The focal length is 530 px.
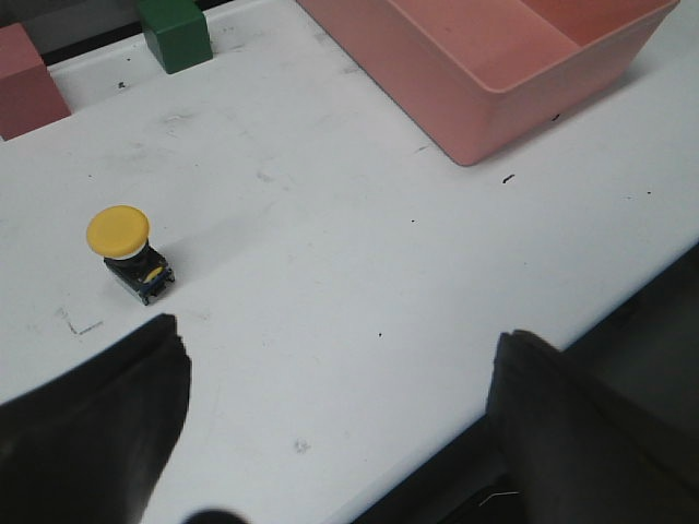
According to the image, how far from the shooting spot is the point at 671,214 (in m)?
0.471

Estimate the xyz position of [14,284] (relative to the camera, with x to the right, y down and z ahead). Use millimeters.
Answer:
(-248, 34, 399)

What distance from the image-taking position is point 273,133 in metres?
0.492

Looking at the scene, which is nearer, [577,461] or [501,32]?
[577,461]

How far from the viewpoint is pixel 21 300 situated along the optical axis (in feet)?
1.289

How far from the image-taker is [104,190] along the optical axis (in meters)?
0.447

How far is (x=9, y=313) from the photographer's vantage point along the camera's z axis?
38.7cm

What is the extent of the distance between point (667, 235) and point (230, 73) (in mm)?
423

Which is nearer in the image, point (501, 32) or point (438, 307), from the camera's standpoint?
point (438, 307)

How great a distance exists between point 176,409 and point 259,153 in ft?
1.271

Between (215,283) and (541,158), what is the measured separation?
0.310m

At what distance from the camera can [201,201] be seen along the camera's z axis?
448mm

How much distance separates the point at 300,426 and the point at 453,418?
0.342 feet

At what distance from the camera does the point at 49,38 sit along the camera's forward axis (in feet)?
1.647

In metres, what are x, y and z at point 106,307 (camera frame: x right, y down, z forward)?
(-0.178, 0.051, 0.394)

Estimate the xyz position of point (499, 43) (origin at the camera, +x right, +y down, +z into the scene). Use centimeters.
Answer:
(15.7, -20.6, 56.9)

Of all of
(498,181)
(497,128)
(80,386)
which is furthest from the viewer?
(498,181)

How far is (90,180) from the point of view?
452 millimetres

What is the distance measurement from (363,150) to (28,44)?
0.952ft

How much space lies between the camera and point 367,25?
0.487m

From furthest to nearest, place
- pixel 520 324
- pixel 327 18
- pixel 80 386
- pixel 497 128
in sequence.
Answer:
pixel 327 18
pixel 497 128
pixel 520 324
pixel 80 386

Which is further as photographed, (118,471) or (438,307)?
(438,307)

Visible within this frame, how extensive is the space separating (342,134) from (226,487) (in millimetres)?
305
